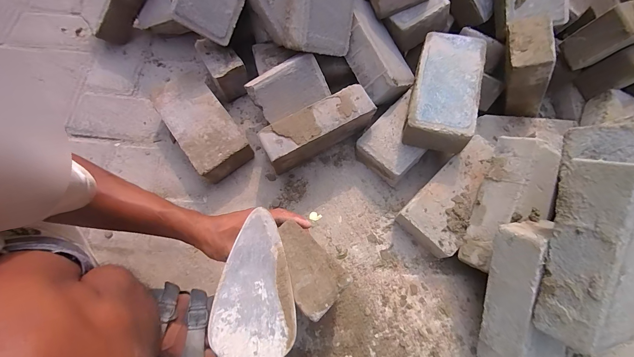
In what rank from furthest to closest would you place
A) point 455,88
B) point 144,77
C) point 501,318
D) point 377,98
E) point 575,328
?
point 144,77 → point 377,98 → point 455,88 → point 501,318 → point 575,328

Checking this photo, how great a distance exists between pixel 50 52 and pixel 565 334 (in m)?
1.035

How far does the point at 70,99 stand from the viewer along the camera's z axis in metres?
0.622

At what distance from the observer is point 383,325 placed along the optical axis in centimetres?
49.1

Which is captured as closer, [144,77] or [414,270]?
[414,270]

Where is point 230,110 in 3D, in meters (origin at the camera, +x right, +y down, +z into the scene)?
(-0.186, -0.147, 0.619)

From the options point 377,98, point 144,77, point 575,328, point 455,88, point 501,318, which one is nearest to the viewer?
point 575,328

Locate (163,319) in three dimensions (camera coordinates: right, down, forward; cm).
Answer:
(-23.4, 21.5, 44.0)

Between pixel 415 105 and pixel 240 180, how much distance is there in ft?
1.158

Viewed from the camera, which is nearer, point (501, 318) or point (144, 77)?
point (501, 318)

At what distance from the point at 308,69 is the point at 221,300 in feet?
1.326

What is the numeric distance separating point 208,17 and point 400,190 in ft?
1.549

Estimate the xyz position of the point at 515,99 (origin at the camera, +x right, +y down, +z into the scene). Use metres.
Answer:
(0.388, -0.155, 0.561)

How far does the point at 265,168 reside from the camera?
1.921 ft

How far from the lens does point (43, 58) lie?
638 mm

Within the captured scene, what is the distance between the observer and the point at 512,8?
542 mm

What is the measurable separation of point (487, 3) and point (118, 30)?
79.9 centimetres

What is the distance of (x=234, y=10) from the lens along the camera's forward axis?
1.687 feet

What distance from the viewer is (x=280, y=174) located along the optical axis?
581 millimetres

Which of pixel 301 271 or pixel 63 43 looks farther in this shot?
pixel 63 43

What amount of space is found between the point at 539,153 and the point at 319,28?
0.391m

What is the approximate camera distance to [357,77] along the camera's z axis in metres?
0.571

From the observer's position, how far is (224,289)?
28.0 centimetres
